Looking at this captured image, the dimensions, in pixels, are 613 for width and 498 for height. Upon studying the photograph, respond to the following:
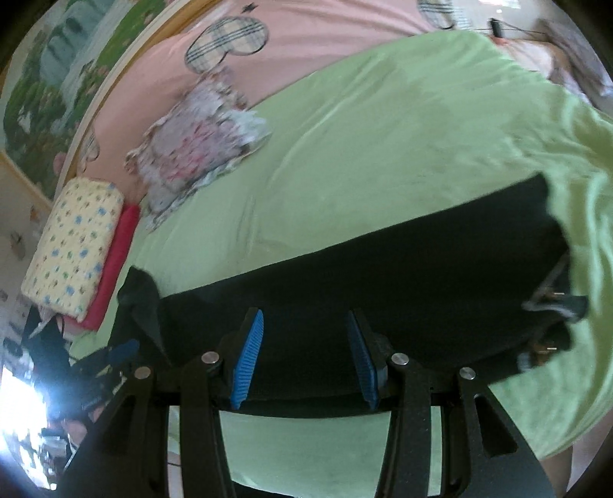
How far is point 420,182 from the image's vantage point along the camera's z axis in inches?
8.20

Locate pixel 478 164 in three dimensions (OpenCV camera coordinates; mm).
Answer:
(176, -88, 178)

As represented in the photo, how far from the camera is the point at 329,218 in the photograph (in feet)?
0.822

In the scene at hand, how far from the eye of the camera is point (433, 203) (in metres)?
0.188

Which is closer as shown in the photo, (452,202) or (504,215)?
(504,215)

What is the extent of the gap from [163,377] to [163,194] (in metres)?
0.622

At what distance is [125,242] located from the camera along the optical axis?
25.12 inches

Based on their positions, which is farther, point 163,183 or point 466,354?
point 163,183

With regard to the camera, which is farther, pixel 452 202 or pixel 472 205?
pixel 452 202

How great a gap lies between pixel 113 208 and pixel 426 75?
1.003 m

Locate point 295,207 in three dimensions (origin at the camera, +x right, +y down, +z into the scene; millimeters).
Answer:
(-10, -56, 295)

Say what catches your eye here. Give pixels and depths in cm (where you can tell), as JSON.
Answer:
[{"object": "red cushion", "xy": [119, 264], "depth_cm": 60.3}, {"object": "floral cloth", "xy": [195, 153], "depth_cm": 48.2}, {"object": "green sheet", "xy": [383, 153], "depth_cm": 25.8}, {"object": "pink cover", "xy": [307, 38]}, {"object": "dotted pillow", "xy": [73, 245]}]

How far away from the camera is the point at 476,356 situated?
0.099 metres

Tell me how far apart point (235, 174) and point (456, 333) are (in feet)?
1.565

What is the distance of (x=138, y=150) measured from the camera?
0.542 meters

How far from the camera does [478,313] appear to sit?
109 millimetres

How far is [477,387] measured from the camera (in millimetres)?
54

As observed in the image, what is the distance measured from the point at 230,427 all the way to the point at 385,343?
195 millimetres
